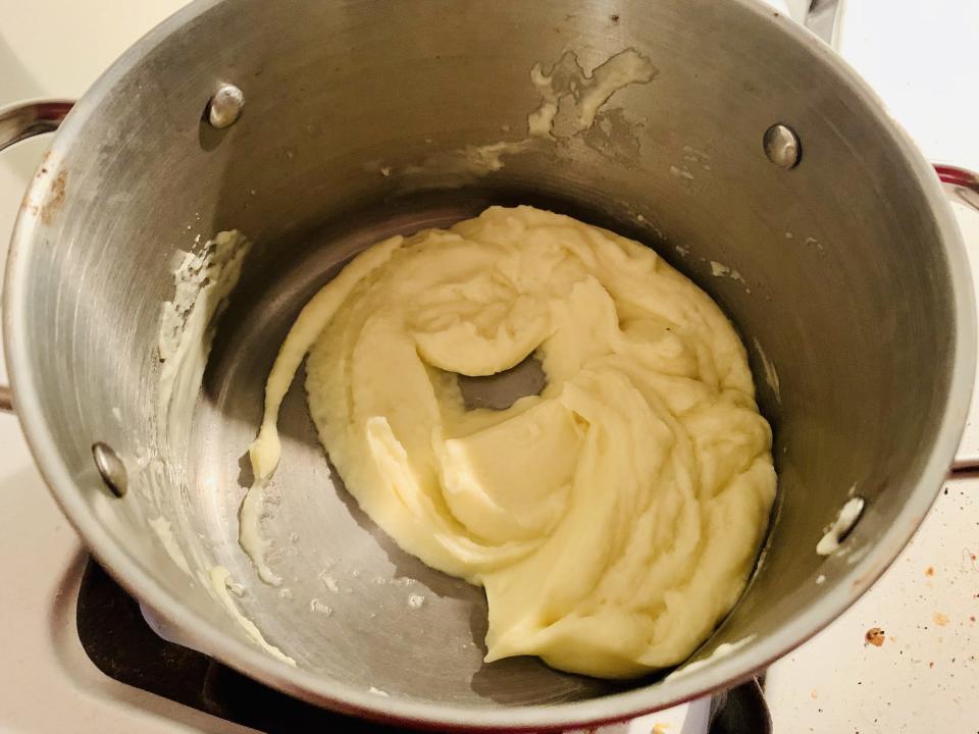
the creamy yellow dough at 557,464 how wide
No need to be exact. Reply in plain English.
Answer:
The true width of the creamy yellow dough at 557,464 is 17 centimeters.
